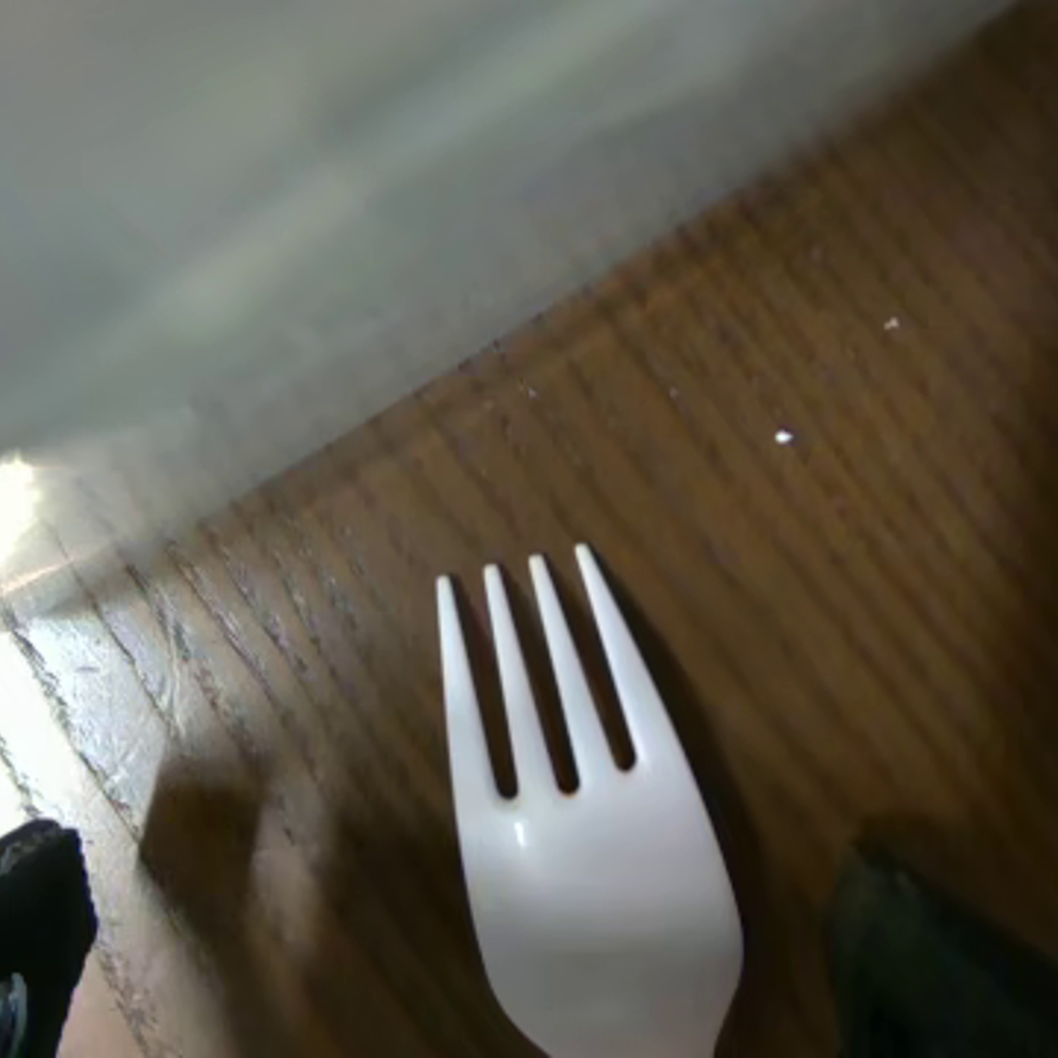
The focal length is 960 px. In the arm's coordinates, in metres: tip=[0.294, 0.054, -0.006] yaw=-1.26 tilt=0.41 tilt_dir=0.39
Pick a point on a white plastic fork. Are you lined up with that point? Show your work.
White plastic fork: at (606, 915)
Spot straight below the gripper: (451, 840)
Offset right in the image ≈ 0.017 m
Offset up in the image ≈ -0.008 m
Image right, in the arm's axes = (cos(yaw), sin(yaw)) = (cos(-1.26), sin(-1.26)) = (0.306, -0.952)
Image up, in the arm's axes = (-sin(yaw), cos(yaw)) = (0.952, 0.306)
Move = offset right × image right + offset up × image up = 0.017 × (0.306, -0.952) + (-0.008) × (0.952, 0.306) = (-0.002, -0.019) m
Target = tip + move = (0.294, 0.054) + (-0.002, -0.019) = (0.292, 0.035) m
Distance to move = √((-0.002)² + (-0.019)²) = 0.019 m
Lined up (within 0.02 m)? 0.019 < 0.02, so yes
